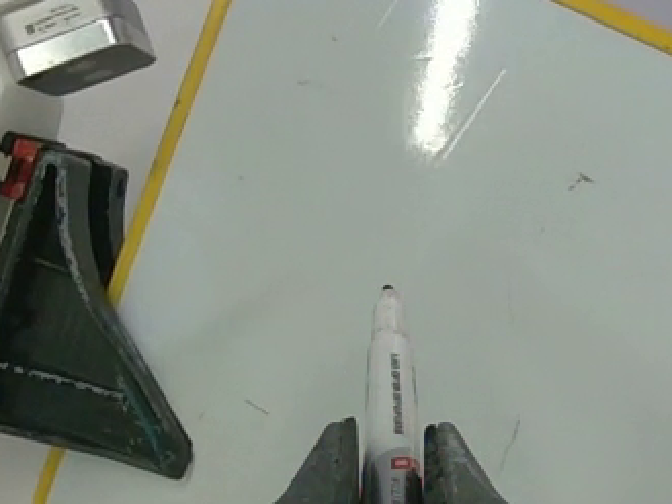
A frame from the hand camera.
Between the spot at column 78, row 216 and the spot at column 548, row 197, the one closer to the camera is the spot at column 548, row 197.
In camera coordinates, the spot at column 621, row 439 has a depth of 28 cm.
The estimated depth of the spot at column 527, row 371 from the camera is 29 cm.
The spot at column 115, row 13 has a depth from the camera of 31 cm.
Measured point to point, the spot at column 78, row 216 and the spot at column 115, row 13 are 7 cm apart.
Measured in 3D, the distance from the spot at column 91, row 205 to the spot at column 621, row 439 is 21 cm.
